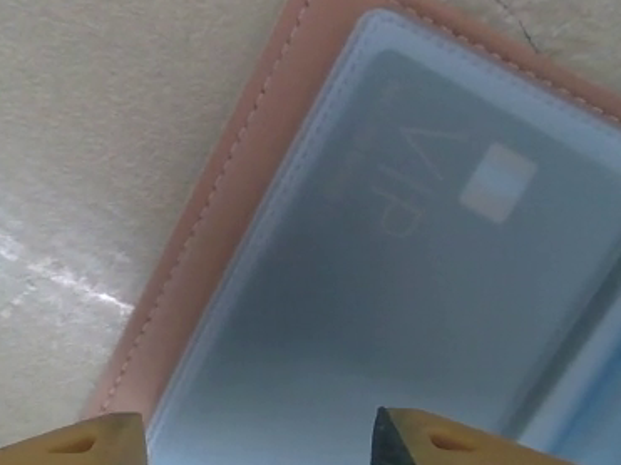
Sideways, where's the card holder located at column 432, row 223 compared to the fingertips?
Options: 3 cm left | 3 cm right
3 cm right
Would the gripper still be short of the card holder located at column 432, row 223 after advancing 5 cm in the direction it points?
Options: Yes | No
No
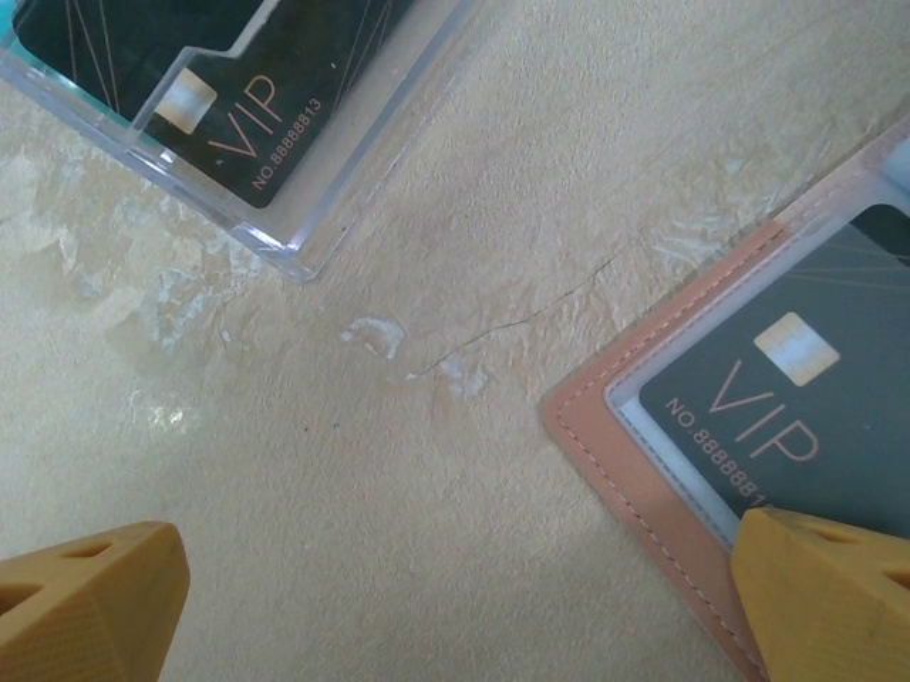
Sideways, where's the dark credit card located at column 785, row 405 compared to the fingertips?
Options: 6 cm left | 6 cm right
6 cm right
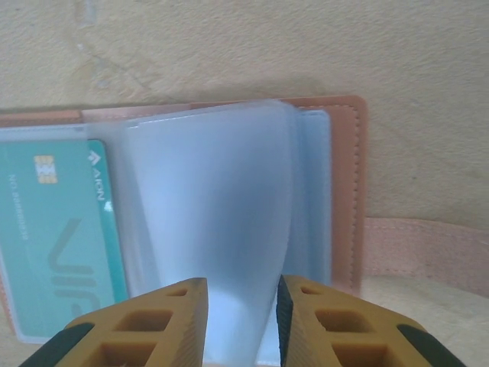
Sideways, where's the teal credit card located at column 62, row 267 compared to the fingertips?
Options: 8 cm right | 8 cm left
8 cm left
